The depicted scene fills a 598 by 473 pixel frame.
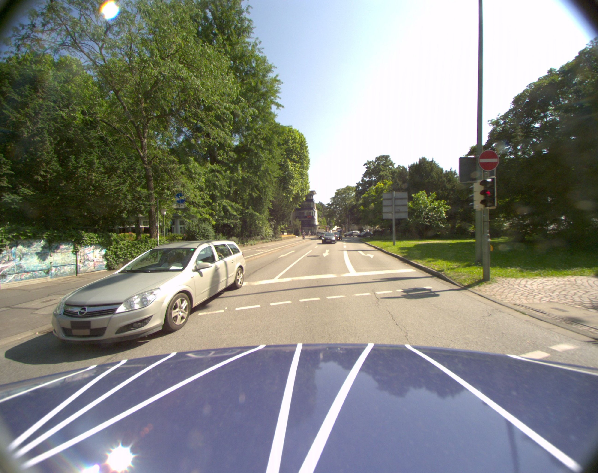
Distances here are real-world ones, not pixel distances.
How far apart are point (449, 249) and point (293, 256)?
11.4 m

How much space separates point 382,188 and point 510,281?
32476 mm

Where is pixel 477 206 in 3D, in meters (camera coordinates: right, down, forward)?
(5.36, -0.98, 6.34)

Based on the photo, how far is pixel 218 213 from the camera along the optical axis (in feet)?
63.5

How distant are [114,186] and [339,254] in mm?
13000

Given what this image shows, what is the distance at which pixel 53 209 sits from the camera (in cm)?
795

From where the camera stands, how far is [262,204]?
23991 millimetres

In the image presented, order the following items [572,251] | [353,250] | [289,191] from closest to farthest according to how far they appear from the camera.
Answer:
[572,251] < [353,250] < [289,191]

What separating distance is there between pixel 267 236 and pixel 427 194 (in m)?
23.6

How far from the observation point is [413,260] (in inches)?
447

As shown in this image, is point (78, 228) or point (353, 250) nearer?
point (78, 228)

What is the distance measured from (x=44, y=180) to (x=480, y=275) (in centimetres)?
1638

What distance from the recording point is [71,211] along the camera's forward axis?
7.53m

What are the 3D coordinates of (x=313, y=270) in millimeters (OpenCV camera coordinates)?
(620, 1452, 9582)

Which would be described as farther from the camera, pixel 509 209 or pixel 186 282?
pixel 509 209

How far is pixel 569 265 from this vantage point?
820 cm

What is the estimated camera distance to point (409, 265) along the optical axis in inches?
417

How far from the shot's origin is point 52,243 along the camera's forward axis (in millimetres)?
7277

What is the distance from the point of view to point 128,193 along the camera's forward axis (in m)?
8.75

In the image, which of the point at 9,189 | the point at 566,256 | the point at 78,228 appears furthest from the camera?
the point at 566,256

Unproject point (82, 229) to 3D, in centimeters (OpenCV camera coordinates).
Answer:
(-1013, -42, 975)

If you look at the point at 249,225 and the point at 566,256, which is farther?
the point at 249,225

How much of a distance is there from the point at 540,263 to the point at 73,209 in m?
18.3
